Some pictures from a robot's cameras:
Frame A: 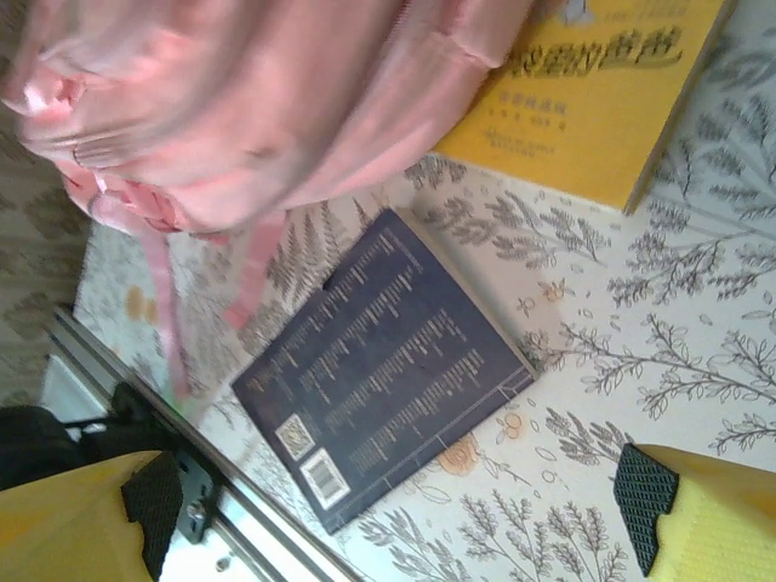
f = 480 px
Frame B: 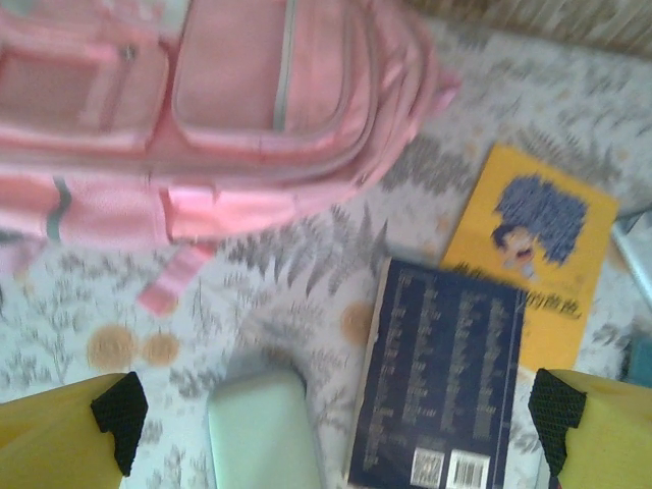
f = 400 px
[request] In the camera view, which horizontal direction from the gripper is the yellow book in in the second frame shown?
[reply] Right
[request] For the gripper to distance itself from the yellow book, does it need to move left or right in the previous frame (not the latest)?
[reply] Left
